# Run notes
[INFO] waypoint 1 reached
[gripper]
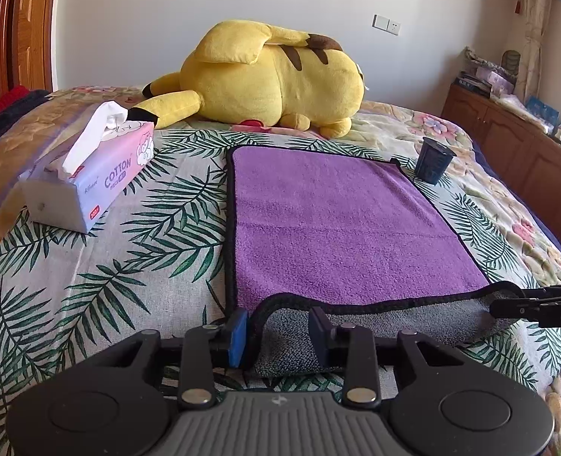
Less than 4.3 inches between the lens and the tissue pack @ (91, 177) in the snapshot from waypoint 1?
No
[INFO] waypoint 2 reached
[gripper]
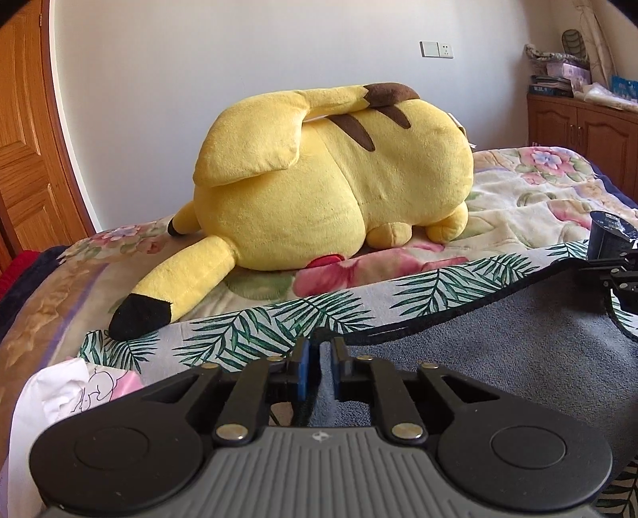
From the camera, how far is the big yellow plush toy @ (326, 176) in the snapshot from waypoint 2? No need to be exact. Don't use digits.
Thirteen inches
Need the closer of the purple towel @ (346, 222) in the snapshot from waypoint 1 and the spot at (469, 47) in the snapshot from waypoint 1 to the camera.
The purple towel @ (346, 222) in the snapshot from waypoint 1
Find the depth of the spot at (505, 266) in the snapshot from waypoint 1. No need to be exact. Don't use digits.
Eleven inches
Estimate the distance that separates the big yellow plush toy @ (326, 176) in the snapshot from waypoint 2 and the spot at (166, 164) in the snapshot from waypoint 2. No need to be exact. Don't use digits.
Forty-eight inches
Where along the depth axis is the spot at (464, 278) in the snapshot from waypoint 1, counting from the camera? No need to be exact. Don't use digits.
Ten inches
